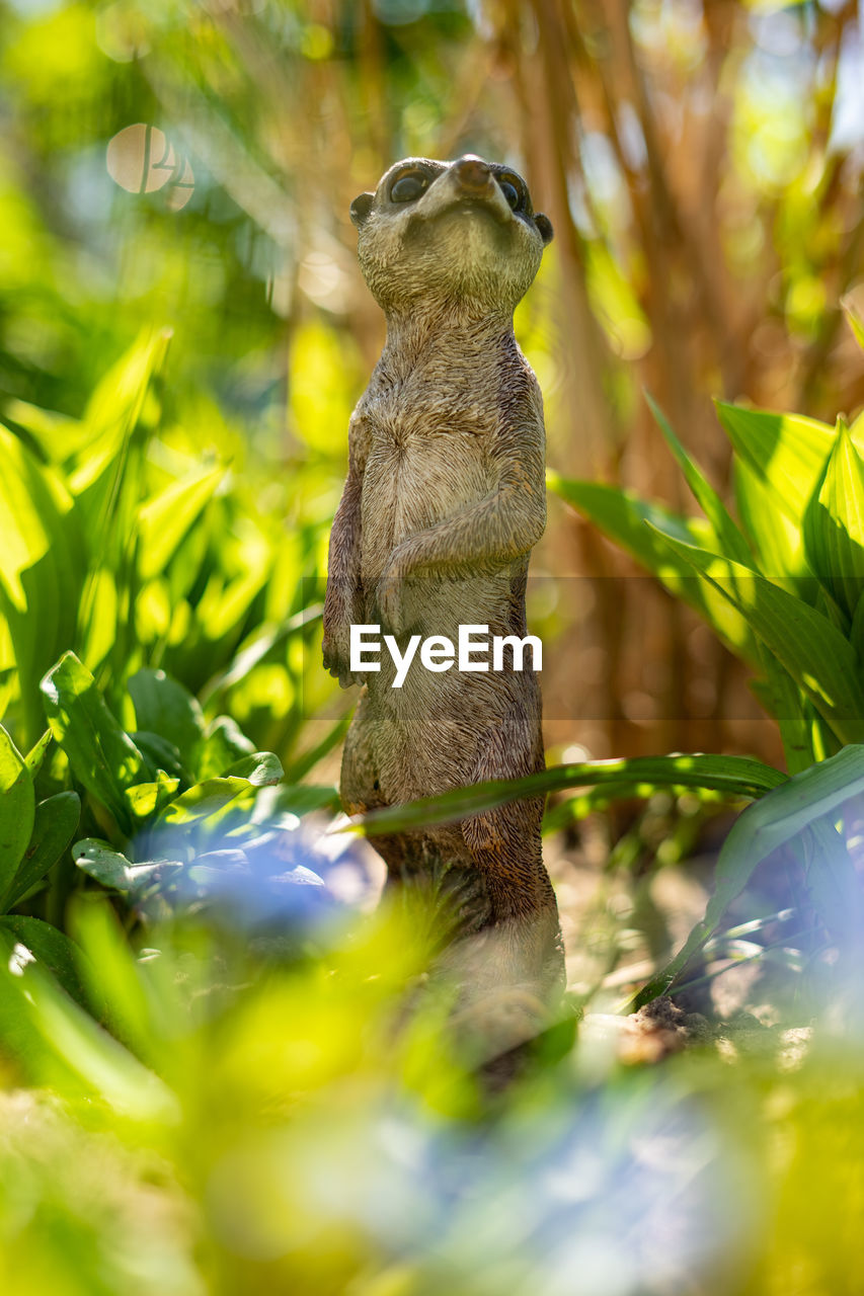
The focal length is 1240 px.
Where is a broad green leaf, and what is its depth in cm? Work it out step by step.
Position in the image: (578, 778)
Edge pixels: (345, 828), (777, 770)
Size in pixels = √((777 − 345)² + (828 − 770)²) = 436 px
Physical size ≈ 15.2 cm
Distance from the camera = focal length × physical size ÷ size in pixels = 1240 × 15.2 ÷ 436 = 43.2 cm
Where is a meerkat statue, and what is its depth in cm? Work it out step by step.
Position in the image: (447, 551)
Edge pixels: (434, 162), (472, 998)
Size in pixels = √((472 − 434)² + (998 − 162)²) = 837 px
Physical size ≈ 30.6 cm
Distance from the camera = focal length × physical size ÷ size in pixels = 1240 × 30.6 ÷ 837 = 45.3 cm
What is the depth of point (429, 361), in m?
0.460
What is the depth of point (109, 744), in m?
0.452
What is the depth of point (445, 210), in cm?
43.5
